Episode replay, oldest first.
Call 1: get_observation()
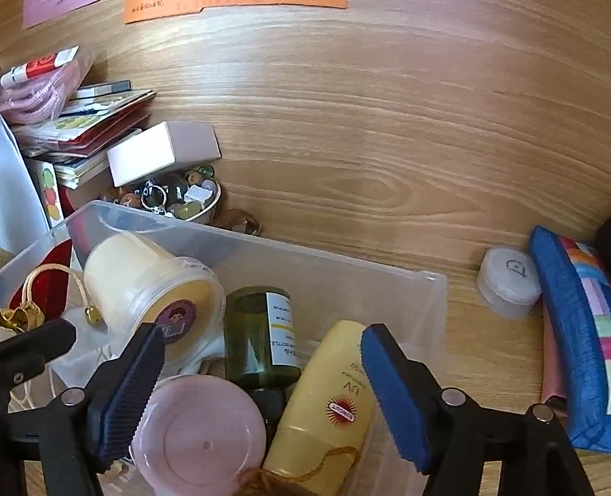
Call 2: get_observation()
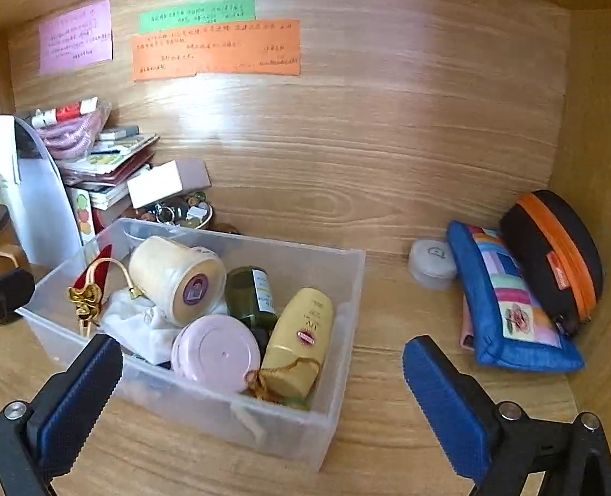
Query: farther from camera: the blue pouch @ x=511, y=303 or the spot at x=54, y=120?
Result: the spot at x=54, y=120
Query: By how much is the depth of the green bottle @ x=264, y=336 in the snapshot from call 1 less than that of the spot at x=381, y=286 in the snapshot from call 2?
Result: 0.202 m
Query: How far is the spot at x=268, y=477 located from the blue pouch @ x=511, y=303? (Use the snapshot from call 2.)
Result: 0.238 m
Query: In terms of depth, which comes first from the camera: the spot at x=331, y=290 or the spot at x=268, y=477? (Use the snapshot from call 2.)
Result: the spot at x=268, y=477
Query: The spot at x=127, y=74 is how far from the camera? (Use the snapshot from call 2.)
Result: 0.341 m
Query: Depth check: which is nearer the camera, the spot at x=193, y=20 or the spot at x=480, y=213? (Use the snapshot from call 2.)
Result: the spot at x=193, y=20
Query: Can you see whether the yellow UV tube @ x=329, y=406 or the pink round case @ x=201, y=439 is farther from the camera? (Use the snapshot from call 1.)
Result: the yellow UV tube
